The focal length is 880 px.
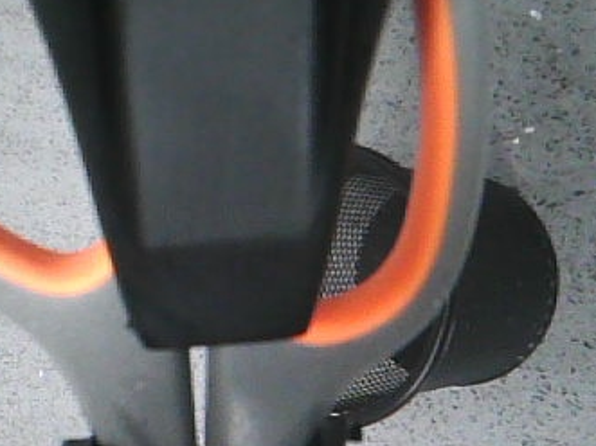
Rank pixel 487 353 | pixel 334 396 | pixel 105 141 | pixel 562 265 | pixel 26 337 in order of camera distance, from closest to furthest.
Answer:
pixel 105 141 → pixel 334 396 → pixel 487 353 → pixel 562 265 → pixel 26 337

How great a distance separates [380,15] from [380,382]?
0.615 ft

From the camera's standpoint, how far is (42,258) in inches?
4.17

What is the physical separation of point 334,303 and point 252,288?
0.013m

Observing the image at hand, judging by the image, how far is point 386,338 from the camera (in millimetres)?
108

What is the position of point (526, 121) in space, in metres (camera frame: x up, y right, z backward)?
(0.037, 0.083, -0.338)

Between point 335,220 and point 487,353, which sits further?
point 487,353

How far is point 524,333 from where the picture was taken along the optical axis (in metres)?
0.322

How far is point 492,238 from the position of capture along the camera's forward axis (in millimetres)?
294

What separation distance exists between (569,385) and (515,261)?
0.055 metres

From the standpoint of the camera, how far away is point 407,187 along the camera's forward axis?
0.881ft

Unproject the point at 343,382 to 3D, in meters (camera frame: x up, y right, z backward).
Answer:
(-0.020, 0.005, -0.109)

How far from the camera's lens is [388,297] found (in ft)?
0.351

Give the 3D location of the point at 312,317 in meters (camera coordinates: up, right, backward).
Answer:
(-0.011, 0.002, -0.106)

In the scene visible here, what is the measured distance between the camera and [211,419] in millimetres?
113

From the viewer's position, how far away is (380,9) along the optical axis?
0.087m

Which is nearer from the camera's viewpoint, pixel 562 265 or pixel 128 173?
pixel 128 173

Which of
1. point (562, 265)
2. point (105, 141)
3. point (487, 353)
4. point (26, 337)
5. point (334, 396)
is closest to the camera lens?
point (105, 141)

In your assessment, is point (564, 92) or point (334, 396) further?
point (564, 92)

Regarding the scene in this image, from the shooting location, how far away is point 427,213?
0.343 feet

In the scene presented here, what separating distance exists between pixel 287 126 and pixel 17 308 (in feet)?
0.136

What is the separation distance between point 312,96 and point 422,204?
0.077 ft

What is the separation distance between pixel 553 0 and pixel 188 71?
0.276m
